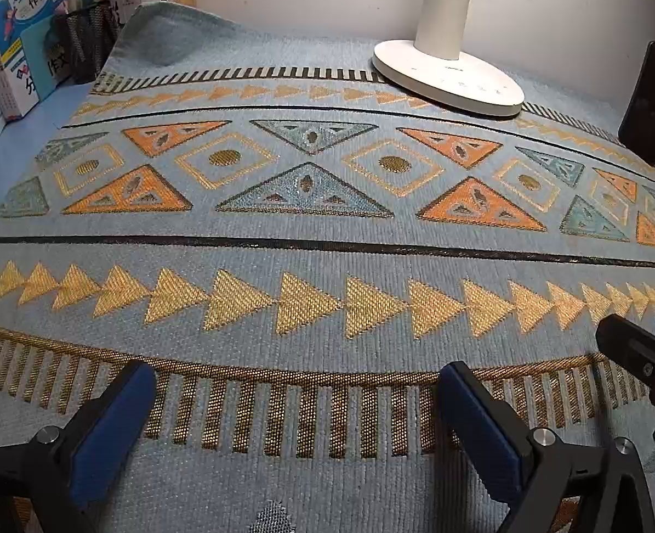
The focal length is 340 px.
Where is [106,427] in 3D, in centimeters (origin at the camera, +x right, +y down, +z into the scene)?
(-5.5, 4.1, 6.5)

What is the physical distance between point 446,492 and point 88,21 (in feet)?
1.50

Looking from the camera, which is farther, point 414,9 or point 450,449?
point 414,9

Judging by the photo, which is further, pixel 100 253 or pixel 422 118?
pixel 422 118

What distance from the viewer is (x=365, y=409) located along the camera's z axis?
10.5 cm

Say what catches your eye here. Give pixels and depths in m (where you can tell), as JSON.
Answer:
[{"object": "black phone", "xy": [654, 104]}, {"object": "mesh pen holder", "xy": [86, 40]}, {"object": "patterned blue mat", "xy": [297, 230], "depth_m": 0.149}]

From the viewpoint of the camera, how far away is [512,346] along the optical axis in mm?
122

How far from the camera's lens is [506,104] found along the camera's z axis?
23.1 cm

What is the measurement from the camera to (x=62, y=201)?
15.1 cm

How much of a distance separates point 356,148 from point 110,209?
0.14 m

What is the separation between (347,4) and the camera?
291mm

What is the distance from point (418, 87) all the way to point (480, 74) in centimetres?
9.3

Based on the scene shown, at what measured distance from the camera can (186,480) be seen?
84mm

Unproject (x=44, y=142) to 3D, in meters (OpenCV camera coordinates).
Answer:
(-0.231, -0.105, 0.192)

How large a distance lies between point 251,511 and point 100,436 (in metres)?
0.05

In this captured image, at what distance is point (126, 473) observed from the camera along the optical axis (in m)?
0.08

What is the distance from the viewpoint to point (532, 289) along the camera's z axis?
0.458ft

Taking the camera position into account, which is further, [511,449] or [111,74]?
[111,74]
